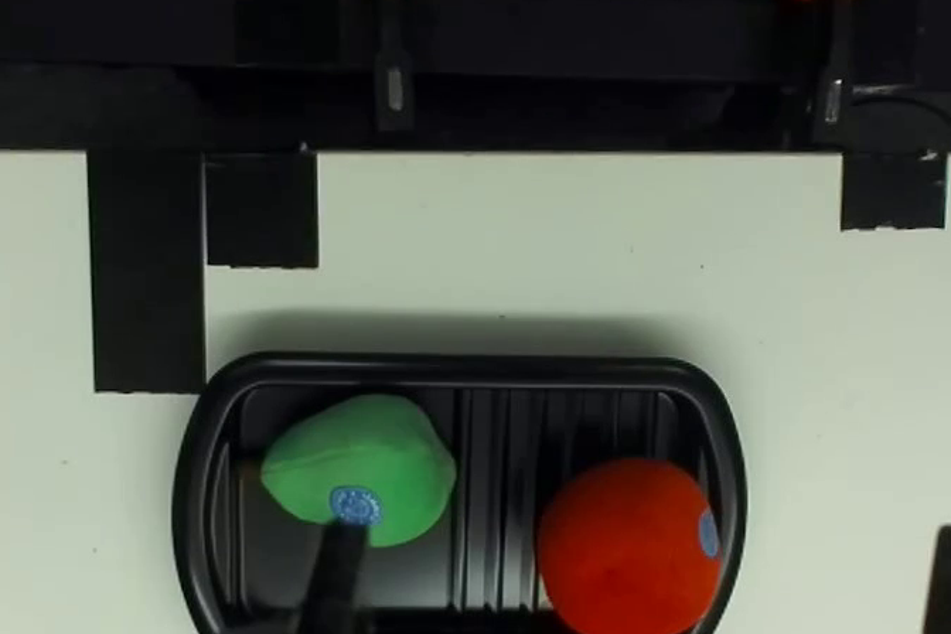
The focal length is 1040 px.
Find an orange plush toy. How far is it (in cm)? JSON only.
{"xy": [626, 545], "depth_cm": 42.3}
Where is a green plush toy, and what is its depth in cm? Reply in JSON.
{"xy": [361, 460], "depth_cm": 42.6}
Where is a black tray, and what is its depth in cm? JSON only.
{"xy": [537, 418], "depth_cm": 48.4}
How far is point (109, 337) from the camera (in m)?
0.473
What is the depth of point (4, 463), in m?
0.481
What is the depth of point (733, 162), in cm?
47.1
